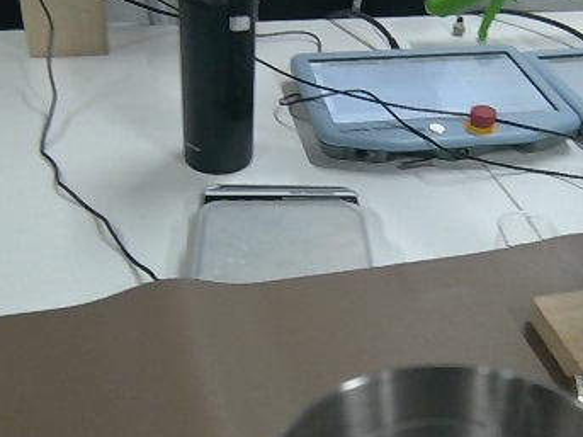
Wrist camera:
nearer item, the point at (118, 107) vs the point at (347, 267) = point at (347, 267)
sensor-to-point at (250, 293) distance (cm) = 49.0
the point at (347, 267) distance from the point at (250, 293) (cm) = 15.2
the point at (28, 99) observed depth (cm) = 91.3
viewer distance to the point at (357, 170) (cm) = 81.3
